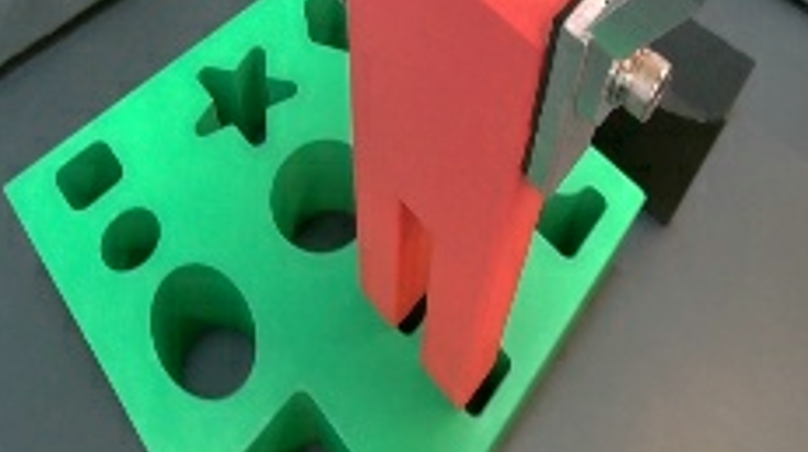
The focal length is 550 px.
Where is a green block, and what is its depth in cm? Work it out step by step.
Pixel: (183, 215)
Endpoints: (76, 135), (499, 439)
Apparent size = √((499 - 76)² + (439 - 135)²) = 521 px
Actual size ≈ 23.5 cm
Depth = focal length × actual size / apparent size = 550 × 23.5 / 521 = 24.8 cm
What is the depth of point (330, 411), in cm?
22.2
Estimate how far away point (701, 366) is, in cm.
29.2
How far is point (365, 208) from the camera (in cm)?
19.9
